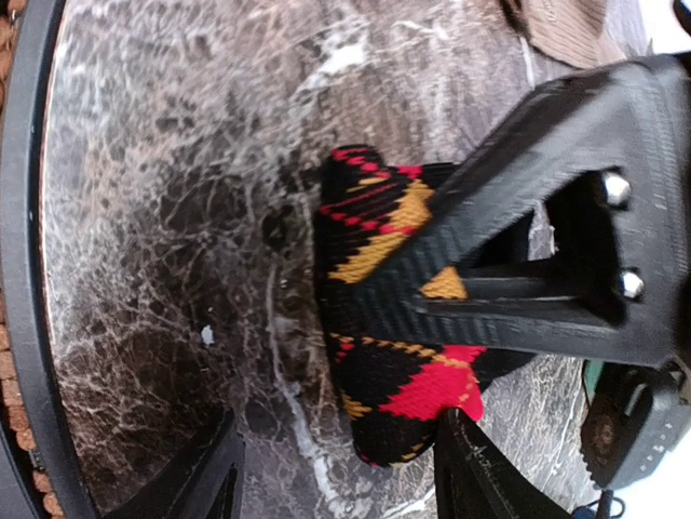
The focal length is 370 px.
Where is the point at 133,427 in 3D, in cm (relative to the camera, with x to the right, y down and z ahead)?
(-5.4, 4.5, 8.2)

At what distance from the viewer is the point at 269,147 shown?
95 millimetres

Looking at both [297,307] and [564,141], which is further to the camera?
[297,307]

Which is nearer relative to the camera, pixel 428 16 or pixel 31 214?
pixel 31 214

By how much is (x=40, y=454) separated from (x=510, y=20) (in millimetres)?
260

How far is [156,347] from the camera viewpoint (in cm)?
8.5

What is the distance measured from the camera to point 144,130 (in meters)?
0.08

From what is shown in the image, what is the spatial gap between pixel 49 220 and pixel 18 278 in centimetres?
1.6

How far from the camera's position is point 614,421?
96 mm

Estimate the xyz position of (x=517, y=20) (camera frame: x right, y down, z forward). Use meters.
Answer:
(0.096, -0.126, 0.151)

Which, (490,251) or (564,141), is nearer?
(564,141)

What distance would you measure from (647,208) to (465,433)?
6.3 centimetres

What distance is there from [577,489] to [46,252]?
59.9 centimetres

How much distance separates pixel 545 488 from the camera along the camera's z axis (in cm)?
27.3

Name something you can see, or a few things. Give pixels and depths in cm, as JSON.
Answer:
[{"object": "sock", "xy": [401, 373], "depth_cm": 9.0}]

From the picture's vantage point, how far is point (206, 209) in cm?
8.8

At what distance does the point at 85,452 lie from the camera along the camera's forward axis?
0.07 m

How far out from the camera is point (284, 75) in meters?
0.09
